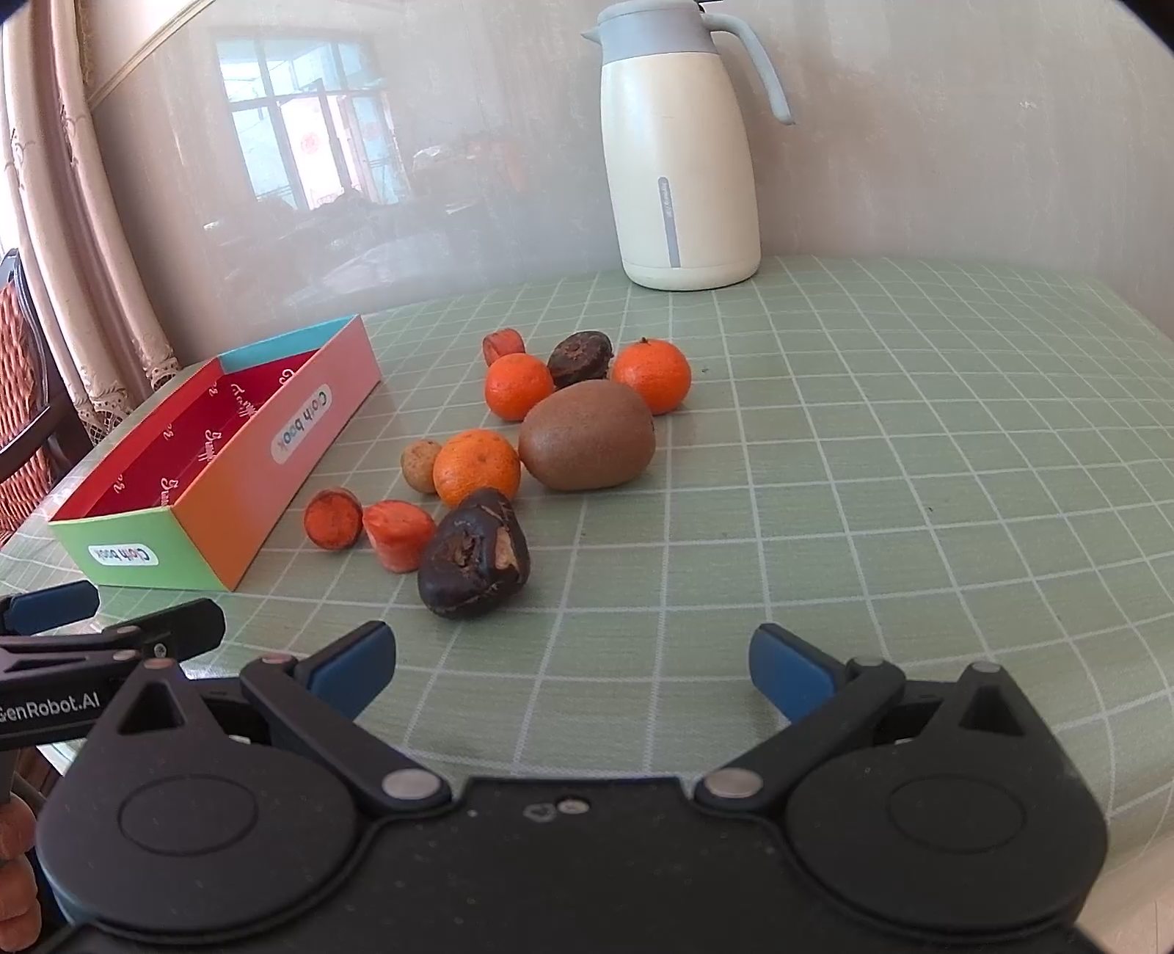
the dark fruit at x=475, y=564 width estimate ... 1.8 inches.
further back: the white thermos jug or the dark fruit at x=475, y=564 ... The white thermos jug.
